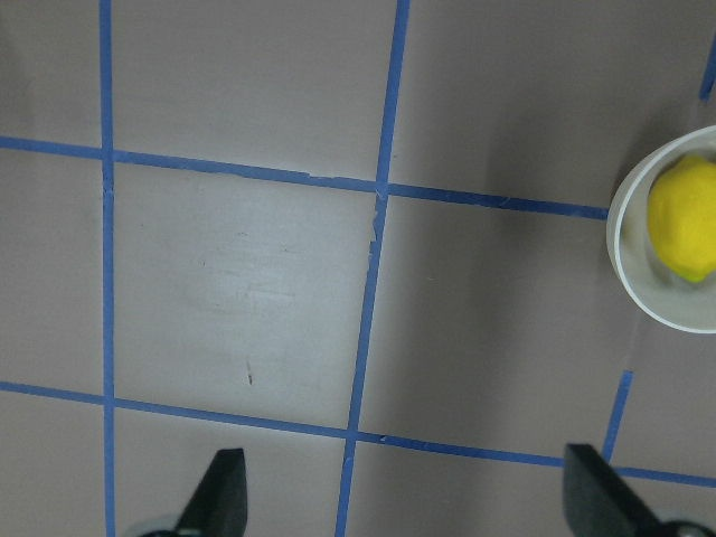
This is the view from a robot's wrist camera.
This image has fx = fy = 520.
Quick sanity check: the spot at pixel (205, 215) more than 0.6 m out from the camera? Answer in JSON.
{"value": false}

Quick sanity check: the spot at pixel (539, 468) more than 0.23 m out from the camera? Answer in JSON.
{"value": true}

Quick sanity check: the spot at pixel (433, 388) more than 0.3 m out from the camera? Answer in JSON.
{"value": true}

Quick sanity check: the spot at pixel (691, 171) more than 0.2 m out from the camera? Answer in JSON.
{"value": true}

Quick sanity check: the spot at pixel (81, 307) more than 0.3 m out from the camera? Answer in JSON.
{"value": true}

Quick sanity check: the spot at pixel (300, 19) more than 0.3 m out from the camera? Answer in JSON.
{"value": true}

